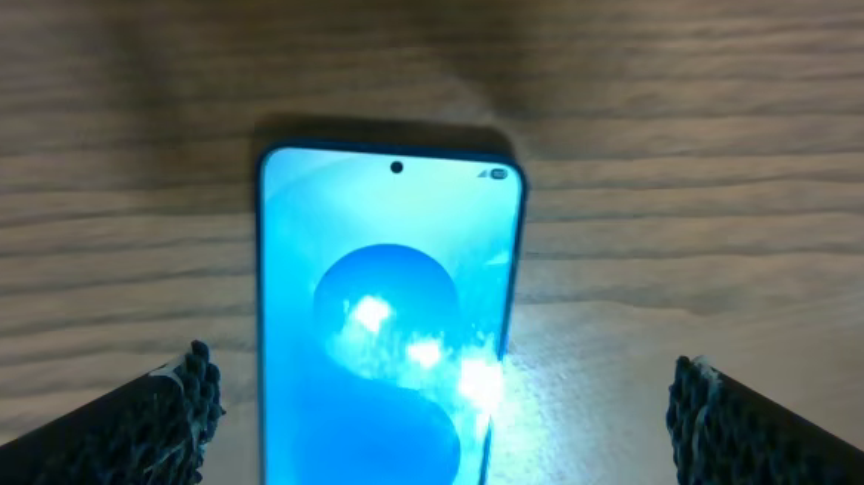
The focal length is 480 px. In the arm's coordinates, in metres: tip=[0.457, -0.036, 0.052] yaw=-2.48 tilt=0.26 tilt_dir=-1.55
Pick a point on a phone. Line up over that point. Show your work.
Phone: at (389, 221)
Spot straight below the gripper: (418, 292)
Offset right in the picture ≈ -0.008 m
Offset up in the picture ≈ 0.023 m
Picture right, in the arm's axes = (cos(yaw), sin(yaw)) = (cos(-2.48), sin(-2.48)) = (-0.789, -0.614)
Picture up, in the arm's axes = (-sin(yaw), cos(yaw)) = (0.614, -0.789)
Move = offset right × picture right + offset up × picture up = -0.008 × (-0.789, -0.614) + 0.023 × (0.614, -0.789) = (0.020, -0.013) m
Target = tip + move = (0.457, -0.036) + (0.020, -0.013) = (0.477, -0.049) m
Length of the move = √(0.020² + (-0.013)²) = 0.024 m
Lined up already (within 0.02 m)? 0.024 ≥ 0.02, so no
